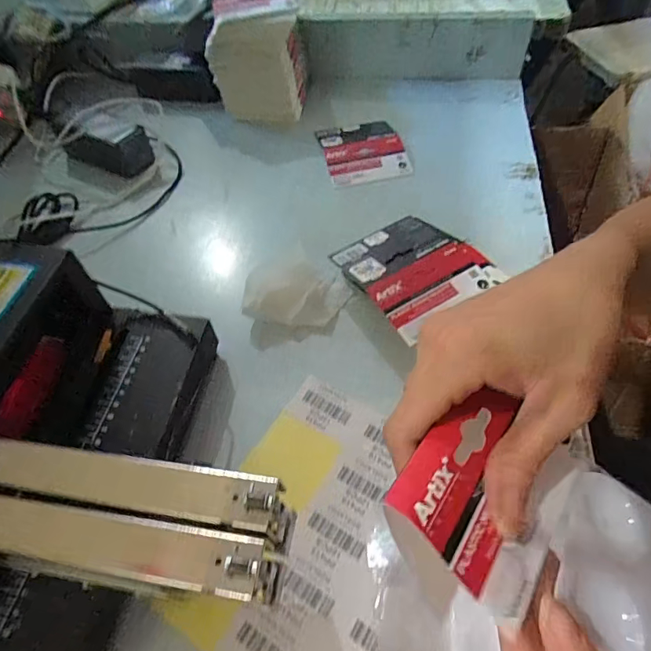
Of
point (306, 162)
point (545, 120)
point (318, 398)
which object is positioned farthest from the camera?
point (545, 120)

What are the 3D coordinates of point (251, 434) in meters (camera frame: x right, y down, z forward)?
(-0.060, 0.087, 0.368)

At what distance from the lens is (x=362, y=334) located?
424 millimetres

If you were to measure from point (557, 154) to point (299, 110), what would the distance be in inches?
18.03

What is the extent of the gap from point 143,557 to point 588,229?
946 millimetres

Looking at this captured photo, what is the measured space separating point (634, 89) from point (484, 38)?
1.865 ft

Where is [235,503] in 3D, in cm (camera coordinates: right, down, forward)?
(-4.5, 8.9, 23.0)

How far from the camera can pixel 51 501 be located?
0.801 ft

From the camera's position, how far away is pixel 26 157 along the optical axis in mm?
604

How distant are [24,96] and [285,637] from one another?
73.6 centimetres

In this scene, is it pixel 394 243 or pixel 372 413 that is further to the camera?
pixel 394 243

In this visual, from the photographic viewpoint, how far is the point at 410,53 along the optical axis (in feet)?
2.223

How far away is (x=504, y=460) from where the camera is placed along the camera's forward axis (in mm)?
174

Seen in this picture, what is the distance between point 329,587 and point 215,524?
0.123m

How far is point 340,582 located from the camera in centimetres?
30.6

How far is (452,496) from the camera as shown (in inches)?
6.59

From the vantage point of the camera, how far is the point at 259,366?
41.4cm

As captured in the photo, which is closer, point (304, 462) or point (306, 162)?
point (304, 462)

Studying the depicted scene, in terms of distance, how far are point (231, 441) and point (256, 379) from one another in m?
0.061

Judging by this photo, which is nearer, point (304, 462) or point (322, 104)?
point (304, 462)

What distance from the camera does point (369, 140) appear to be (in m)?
0.585

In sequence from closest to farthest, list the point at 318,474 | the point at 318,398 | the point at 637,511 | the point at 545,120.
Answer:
the point at 637,511 → the point at 318,474 → the point at 318,398 → the point at 545,120

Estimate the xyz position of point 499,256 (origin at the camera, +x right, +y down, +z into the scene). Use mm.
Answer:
(180, -72, 474)
